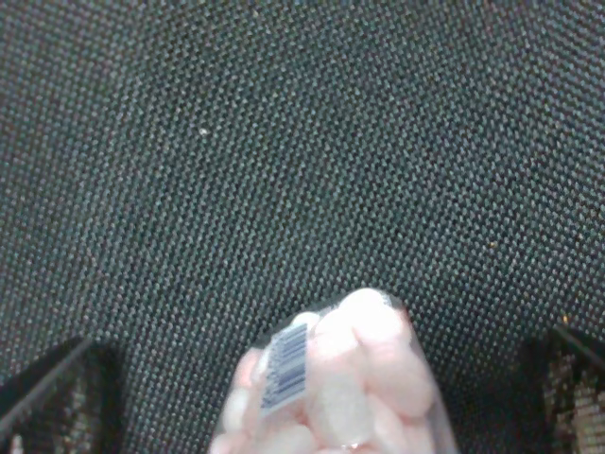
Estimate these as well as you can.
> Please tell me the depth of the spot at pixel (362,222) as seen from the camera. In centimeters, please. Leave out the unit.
13.0
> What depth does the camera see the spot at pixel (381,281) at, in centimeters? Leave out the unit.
13.3
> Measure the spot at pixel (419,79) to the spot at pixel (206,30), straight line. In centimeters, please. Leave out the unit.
4.7
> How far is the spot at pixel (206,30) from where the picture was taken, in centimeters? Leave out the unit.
12.3
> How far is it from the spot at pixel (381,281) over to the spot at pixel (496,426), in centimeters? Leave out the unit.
4.6
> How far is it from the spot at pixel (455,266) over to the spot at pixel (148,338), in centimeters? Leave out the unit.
7.4
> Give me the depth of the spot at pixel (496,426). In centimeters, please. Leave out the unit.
13.9
